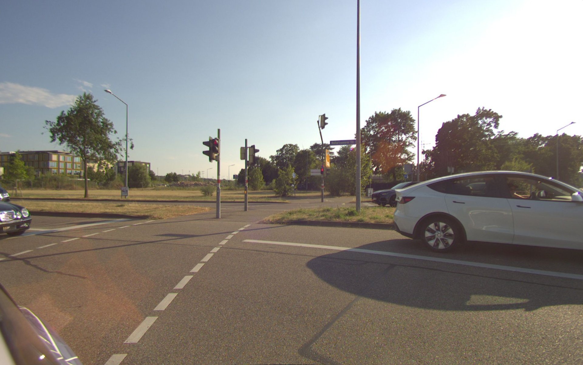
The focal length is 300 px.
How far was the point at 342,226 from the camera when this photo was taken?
9.55 meters

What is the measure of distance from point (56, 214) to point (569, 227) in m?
16.8

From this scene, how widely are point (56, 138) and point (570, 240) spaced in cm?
3945

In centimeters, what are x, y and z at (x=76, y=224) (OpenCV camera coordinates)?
(-737, 145, 1060)

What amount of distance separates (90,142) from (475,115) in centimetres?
6062

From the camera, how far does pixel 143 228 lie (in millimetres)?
9405

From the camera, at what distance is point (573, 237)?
16.7 feet

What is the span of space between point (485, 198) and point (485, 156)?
56.3 meters

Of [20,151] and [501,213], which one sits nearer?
[501,213]

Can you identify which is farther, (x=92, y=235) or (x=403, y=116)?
(x=403, y=116)

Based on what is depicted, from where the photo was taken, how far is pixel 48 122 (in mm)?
29098

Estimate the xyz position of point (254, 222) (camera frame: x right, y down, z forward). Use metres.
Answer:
(-1.19, 1.44, 11.06)

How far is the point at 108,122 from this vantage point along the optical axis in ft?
106

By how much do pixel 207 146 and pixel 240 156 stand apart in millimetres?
3109

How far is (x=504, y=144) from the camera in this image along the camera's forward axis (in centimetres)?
7130

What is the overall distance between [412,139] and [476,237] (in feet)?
250

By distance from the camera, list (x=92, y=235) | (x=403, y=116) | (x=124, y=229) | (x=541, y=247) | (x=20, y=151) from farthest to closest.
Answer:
(x=403, y=116)
(x=20, y=151)
(x=124, y=229)
(x=92, y=235)
(x=541, y=247)

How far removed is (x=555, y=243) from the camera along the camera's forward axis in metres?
5.25

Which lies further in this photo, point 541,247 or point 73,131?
point 73,131

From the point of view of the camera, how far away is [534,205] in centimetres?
541

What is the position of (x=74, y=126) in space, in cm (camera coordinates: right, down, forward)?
(-2070, -523, 2956)

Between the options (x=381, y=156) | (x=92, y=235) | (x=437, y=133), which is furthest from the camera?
(x=381, y=156)

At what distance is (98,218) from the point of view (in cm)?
1209
